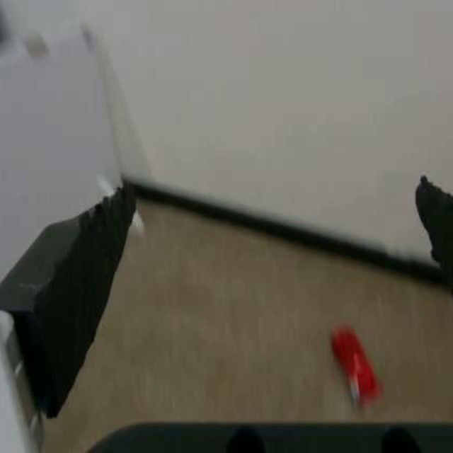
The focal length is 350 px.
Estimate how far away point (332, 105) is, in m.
0.73
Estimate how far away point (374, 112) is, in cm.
69.9
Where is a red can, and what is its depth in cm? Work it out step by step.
Pixel: (355, 367)
Edge pixels: (342, 371), (369, 359)
Span in pixels = sqrt((369 - 342)^2 + (371 - 359)^2) = 30 px
Real span ≈ 5.5 cm
Depth = focal length * real span / span in pixels = 350 * 5.5 / 30 = 64.2 cm
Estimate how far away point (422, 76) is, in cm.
64.3
